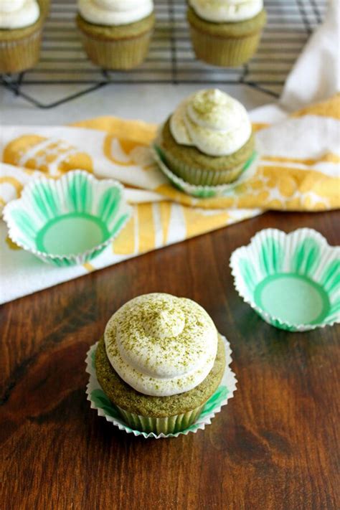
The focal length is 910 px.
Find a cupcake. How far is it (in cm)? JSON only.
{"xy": [160, 362], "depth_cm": 48.9}
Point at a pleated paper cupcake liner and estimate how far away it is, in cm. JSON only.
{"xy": [160, 424], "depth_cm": 51.1}
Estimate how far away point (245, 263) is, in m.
0.606
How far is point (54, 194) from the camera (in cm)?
64.7
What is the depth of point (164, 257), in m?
0.638
